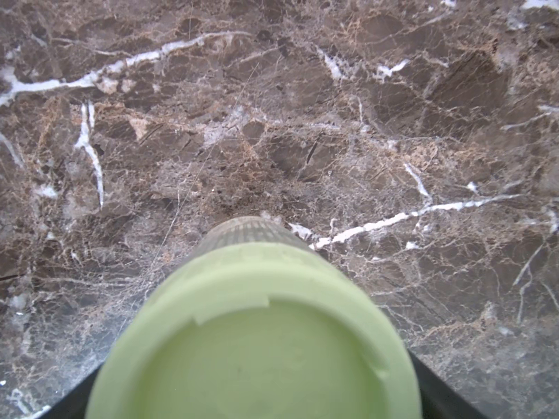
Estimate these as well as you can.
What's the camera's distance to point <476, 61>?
About 21.0cm.
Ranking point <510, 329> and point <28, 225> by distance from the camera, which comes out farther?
Point <510, 329>.
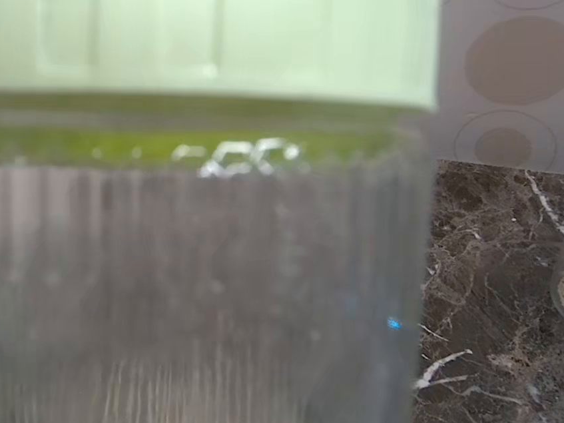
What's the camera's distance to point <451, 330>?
About 47.3cm.
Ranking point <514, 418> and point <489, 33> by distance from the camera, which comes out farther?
Point <489, 33>.
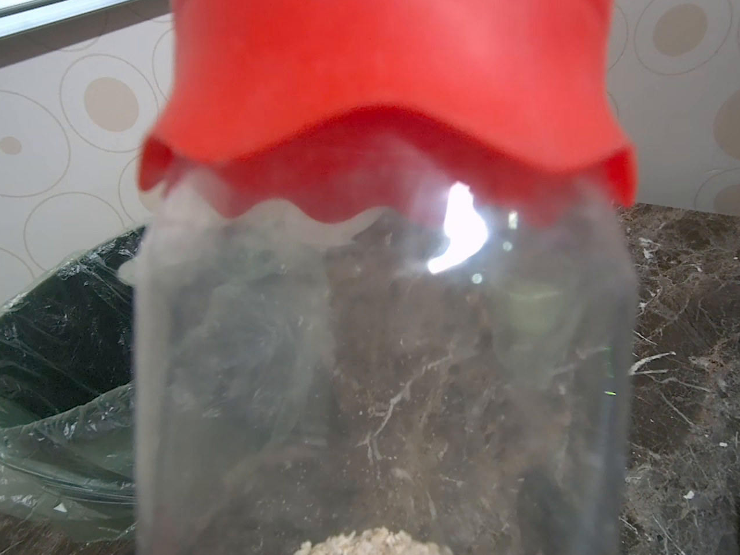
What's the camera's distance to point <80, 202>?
About 48.4cm.
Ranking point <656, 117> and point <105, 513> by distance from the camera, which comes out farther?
Point <656, 117>.
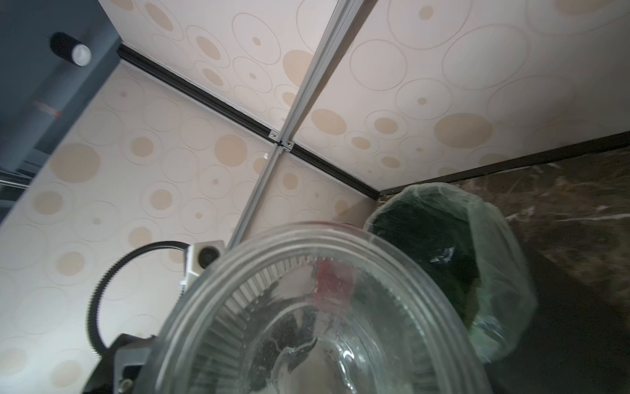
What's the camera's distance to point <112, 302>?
About 59.5cm.
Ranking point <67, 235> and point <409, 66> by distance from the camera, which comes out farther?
Point <67, 235>.
